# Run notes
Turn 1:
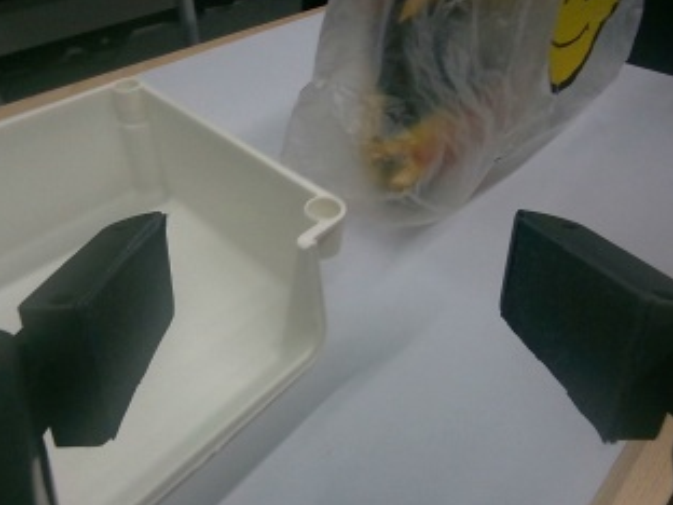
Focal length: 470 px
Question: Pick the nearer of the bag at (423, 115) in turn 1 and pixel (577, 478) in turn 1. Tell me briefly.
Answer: That's pixel (577, 478) in turn 1.

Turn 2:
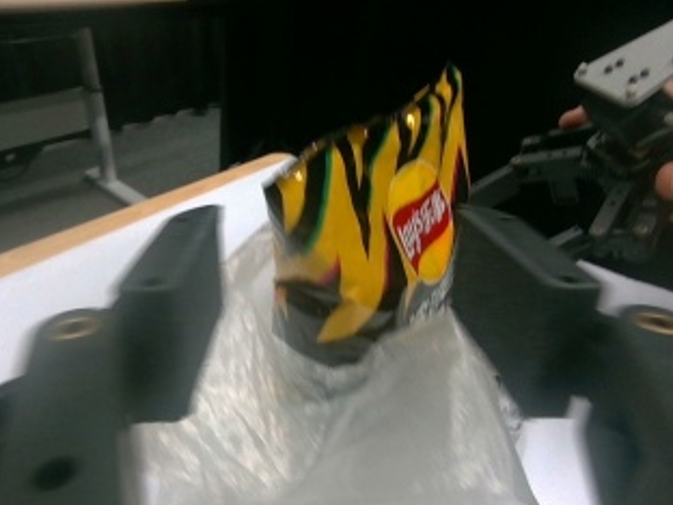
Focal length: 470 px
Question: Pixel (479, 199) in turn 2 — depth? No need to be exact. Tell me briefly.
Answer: 15 in.

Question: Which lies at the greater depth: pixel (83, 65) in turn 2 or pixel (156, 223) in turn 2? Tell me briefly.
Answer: Pixel (83, 65) in turn 2 is farther.

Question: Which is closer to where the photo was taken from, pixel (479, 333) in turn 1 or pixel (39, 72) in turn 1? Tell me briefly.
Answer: Pixel (479, 333) in turn 1, it seems.

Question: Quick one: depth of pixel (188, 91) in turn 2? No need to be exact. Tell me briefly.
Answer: Looks like 97 in.

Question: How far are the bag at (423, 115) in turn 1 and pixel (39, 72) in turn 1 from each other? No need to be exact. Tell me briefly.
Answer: The distance is about 82 in.

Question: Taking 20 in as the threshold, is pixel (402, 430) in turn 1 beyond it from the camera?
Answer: Nope

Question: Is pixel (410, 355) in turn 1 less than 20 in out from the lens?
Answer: Yep

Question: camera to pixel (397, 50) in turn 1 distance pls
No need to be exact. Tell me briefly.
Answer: Around 11 in.

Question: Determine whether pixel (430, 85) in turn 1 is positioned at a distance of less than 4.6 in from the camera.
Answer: Nope

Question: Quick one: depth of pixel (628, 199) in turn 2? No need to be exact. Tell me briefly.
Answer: I'd estimate 12 in.

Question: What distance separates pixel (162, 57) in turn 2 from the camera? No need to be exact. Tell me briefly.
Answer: That's 88 in.

